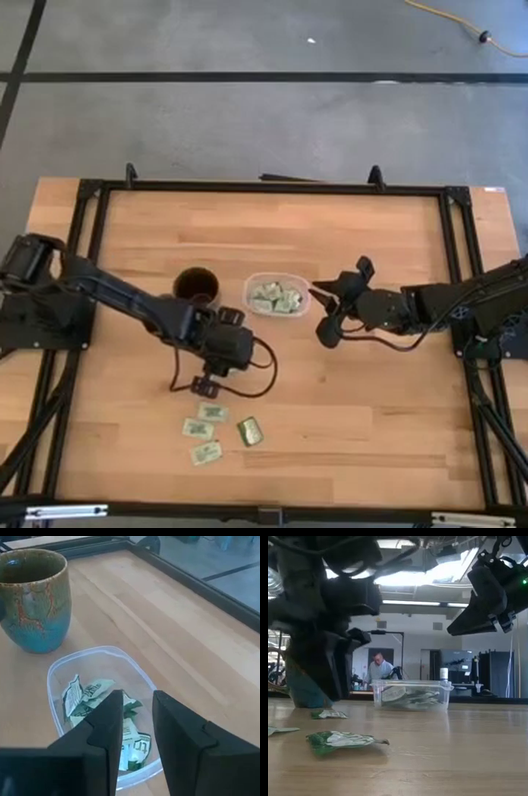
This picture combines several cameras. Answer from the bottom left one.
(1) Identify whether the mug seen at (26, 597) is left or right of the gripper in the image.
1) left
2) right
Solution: 1
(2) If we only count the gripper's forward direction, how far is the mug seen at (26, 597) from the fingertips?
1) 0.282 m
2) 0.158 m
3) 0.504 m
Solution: 2
